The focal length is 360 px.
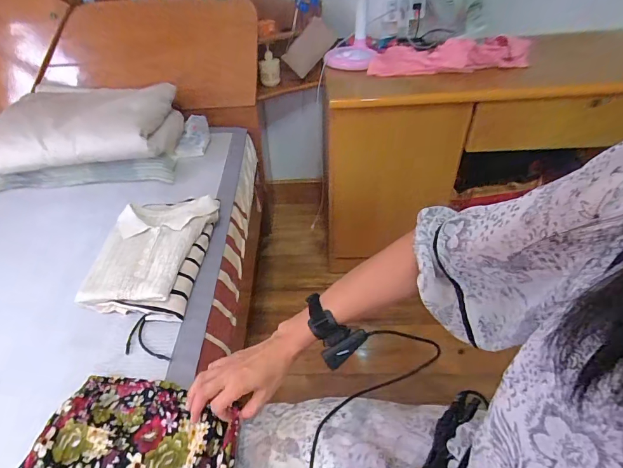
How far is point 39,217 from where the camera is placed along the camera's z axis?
96.6 cm

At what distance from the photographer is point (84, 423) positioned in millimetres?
506

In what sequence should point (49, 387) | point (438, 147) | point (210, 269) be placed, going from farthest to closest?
point (438, 147) → point (210, 269) → point (49, 387)

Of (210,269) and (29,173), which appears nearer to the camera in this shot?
(210,269)

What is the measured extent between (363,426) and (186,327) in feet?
1.138

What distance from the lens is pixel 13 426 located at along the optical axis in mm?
541

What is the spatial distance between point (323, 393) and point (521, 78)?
1.098m

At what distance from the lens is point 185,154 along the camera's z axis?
1098 mm

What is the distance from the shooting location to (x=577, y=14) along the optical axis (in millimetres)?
1192

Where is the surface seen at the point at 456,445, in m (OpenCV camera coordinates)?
(0.153, 0.224, 0.396)

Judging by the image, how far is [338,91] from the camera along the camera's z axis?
3.733 ft

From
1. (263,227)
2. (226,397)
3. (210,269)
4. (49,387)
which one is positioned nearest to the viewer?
(226,397)

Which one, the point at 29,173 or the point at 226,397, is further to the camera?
the point at 29,173

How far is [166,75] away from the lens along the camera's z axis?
1324 millimetres

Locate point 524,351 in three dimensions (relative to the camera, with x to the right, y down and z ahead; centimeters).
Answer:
(14.9, 8.3, 26.6)

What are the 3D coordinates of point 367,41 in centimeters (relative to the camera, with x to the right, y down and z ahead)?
(18.0, -63.1, 120.6)

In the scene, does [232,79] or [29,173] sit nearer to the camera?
[29,173]

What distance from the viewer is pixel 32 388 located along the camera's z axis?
585mm

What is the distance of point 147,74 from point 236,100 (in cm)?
35.9

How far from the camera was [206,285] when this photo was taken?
0.751m

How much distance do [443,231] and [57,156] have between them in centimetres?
103.5

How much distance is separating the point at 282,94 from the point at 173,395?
1091 mm

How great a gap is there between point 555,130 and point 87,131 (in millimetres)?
1257
